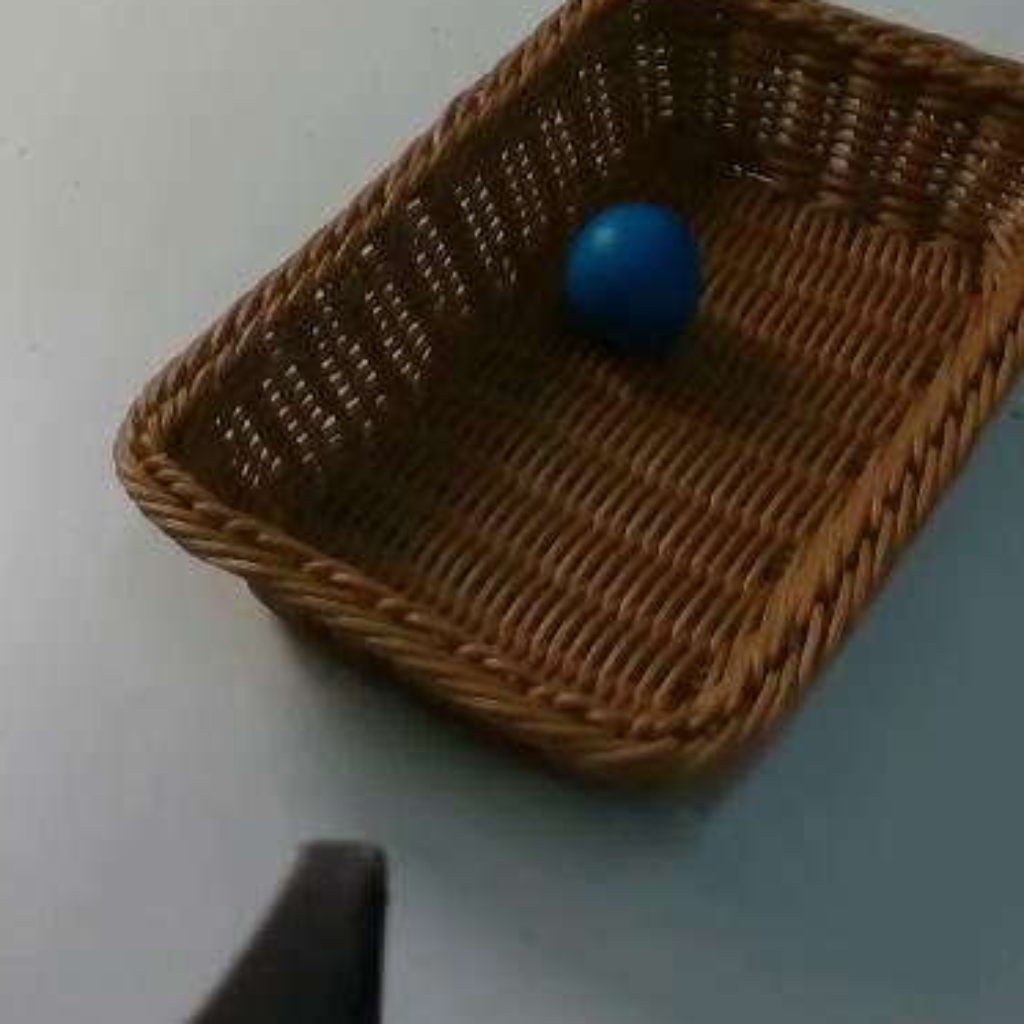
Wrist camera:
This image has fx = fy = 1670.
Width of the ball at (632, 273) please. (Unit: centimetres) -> 4.2
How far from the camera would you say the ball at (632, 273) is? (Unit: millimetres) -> 506
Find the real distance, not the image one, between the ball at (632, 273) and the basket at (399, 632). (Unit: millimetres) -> 155
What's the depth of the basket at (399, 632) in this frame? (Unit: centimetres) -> 41.2
